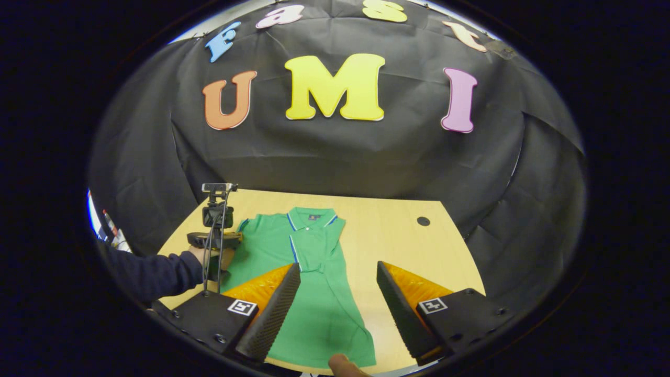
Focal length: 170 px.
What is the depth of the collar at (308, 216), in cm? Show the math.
Real size ~ 17.5 cm
Endpoints: (288, 219), (335, 214)
Size in pixels = sqrt((335 - 288)**2 + (219 - 214)**2) = 47 px
Distance from the camera = focal length * real size / size in pixels = 170 * 17.5 / 47 = 63.3 cm
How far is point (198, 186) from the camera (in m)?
0.736
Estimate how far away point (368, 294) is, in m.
0.335
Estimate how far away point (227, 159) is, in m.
0.657
